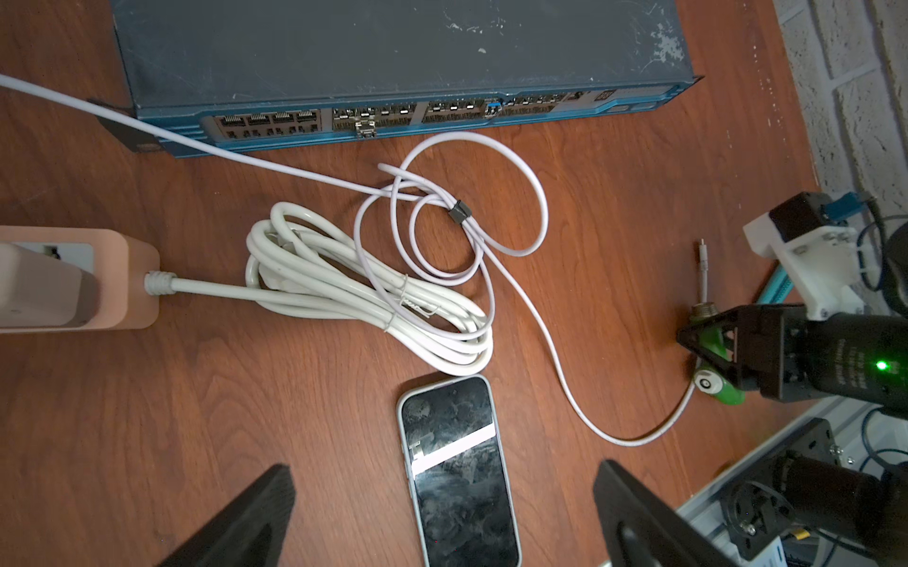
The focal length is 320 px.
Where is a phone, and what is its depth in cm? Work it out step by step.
Pixel: (446, 412)
Edges: (409, 486), (505, 469)
Span in the image = √((505 - 409)² + (486 - 469)²) = 97 px
Physical span ≈ 7.6 cm
Depth = focal length × physical span / span in the image = 320 × 7.6 / 97 = 25.1 cm
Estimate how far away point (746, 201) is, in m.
0.39
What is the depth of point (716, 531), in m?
0.33
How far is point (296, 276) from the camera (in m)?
0.18
